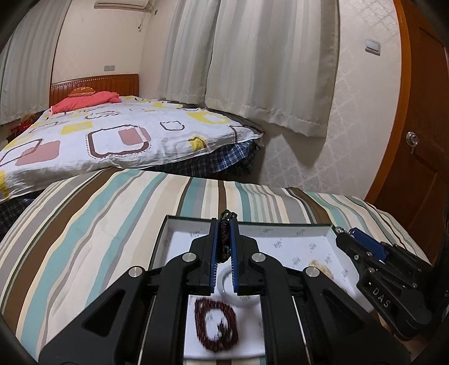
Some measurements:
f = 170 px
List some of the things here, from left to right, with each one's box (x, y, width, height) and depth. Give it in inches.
- wooden bed: [49, 74, 90, 32], 74.7 in
- white rectangular tray: [149, 216, 224, 143], 11.3 in
- grey curtain: [205, 0, 134, 137], 29.7 in
- white bangle bracelet: [217, 266, 43, 41], 7.4 in

